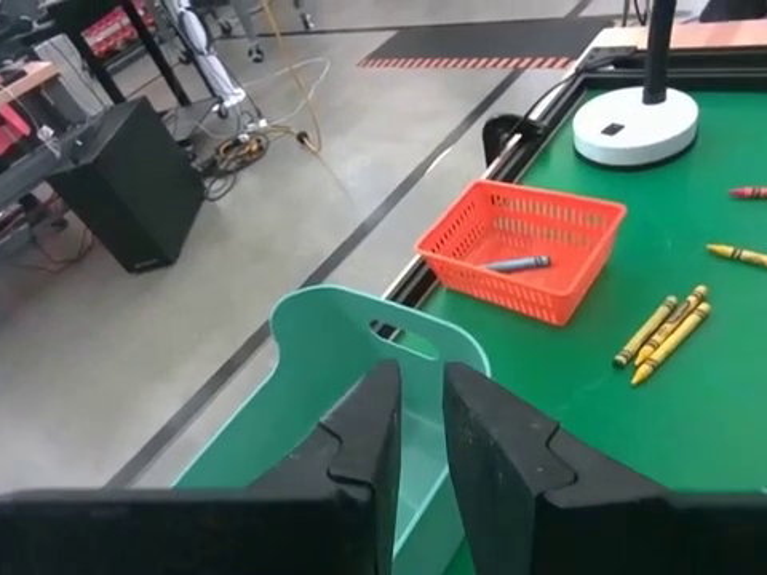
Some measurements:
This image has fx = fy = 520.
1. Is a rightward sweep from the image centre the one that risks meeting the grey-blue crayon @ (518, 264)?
yes
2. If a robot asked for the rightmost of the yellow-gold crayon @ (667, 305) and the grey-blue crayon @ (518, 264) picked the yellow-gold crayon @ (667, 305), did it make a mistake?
no
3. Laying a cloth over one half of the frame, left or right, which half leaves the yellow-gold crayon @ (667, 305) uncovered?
left
